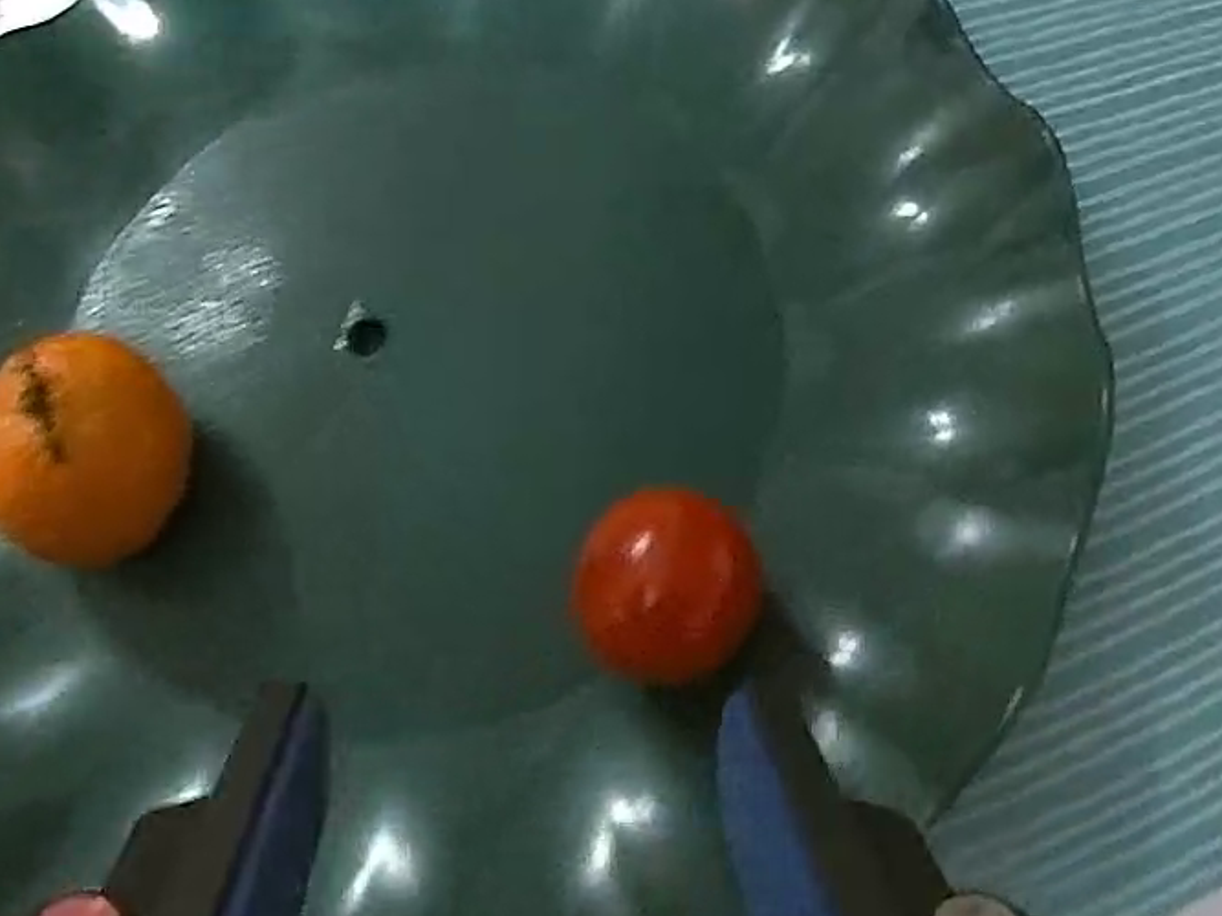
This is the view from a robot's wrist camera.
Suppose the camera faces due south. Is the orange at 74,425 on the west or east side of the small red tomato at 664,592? east
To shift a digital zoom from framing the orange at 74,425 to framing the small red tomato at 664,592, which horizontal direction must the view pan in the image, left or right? right
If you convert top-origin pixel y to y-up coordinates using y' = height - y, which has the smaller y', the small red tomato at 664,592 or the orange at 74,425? the small red tomato
